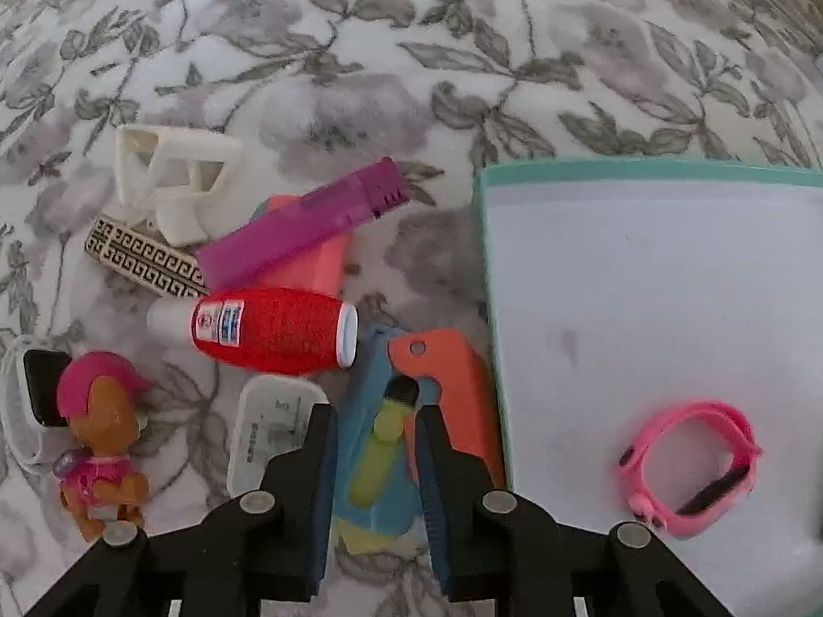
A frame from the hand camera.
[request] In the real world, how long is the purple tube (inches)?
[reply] 3.1 inches
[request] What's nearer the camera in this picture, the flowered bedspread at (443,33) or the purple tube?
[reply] the purple tube
